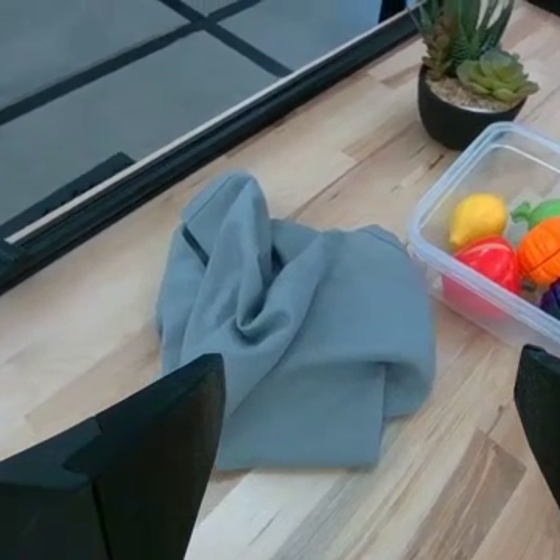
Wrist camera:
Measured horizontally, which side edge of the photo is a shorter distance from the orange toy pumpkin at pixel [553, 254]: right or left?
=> right
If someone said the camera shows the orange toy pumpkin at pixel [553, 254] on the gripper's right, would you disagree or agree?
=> agree
